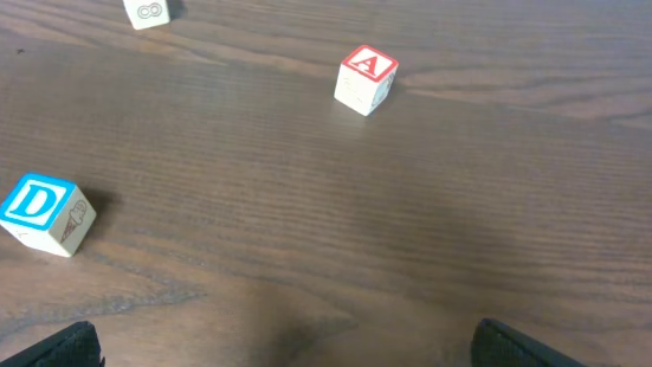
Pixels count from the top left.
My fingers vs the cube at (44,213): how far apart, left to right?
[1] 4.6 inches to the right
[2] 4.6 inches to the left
2
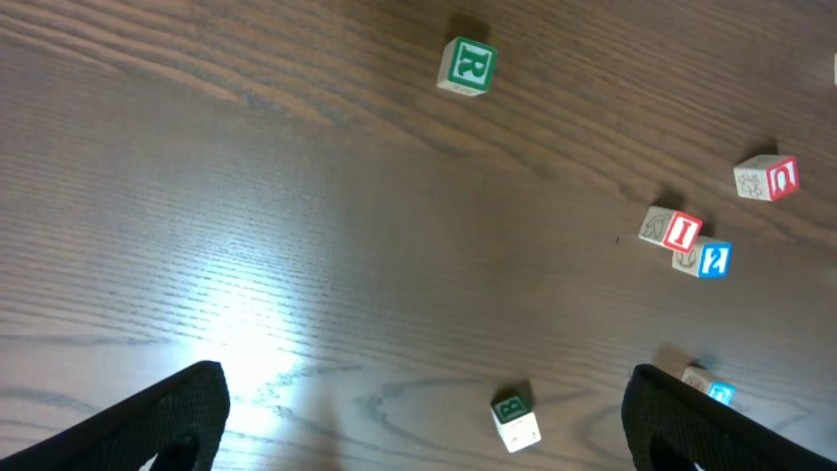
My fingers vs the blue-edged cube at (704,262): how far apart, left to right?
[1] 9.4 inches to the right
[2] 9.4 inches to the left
1
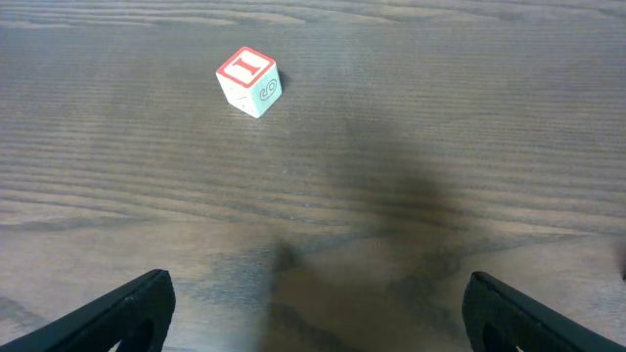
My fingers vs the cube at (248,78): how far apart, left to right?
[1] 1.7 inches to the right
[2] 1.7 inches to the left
2
